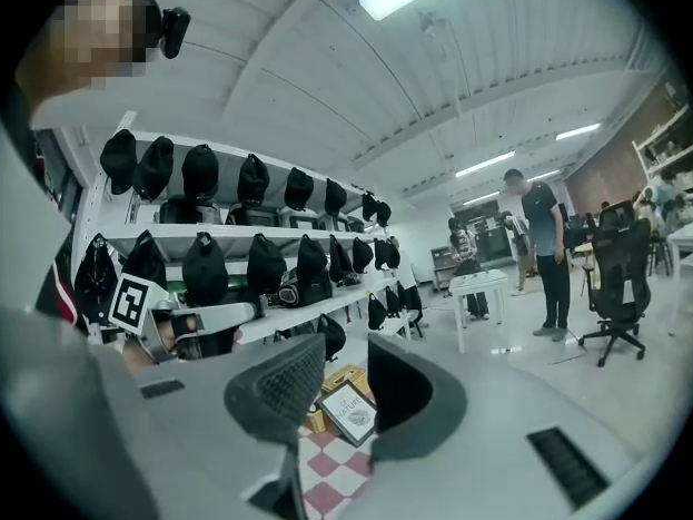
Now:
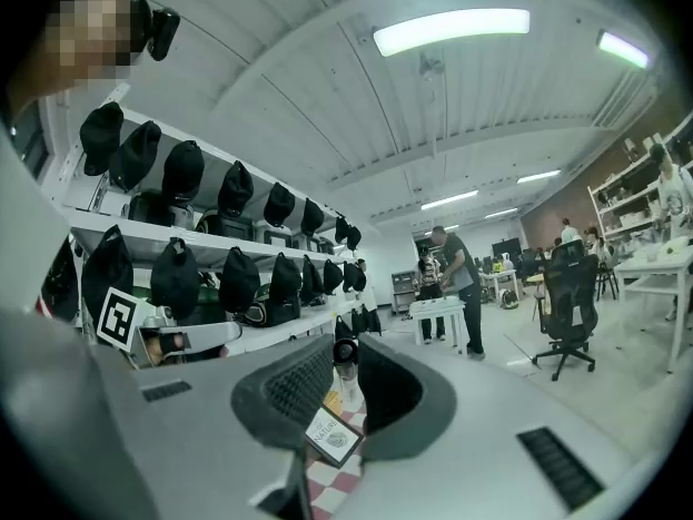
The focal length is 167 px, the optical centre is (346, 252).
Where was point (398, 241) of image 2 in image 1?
[436, 214]
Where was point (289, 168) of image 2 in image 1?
[311, 153]
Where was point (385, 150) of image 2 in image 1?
[406, 118]
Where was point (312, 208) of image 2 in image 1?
[333, 188]
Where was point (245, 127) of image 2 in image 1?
[259, 122]
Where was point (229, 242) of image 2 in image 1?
[253, 230]
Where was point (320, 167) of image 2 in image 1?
[342, 147]
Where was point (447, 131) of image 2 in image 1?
[470, 89]
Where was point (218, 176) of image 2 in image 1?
[235, 171]
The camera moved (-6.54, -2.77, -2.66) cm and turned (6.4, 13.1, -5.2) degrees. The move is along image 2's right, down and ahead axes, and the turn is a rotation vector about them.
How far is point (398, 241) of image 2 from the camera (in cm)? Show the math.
Match in image 1: (436, 214)
Lens distortion: too large to triangulate
Estimated depth ≈ 461.4 cm
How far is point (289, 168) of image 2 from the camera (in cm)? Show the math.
Match in image 1: (311, 153)
Lens distortion: too large to triangulate
Estimated depth ≈ 217.2 cm
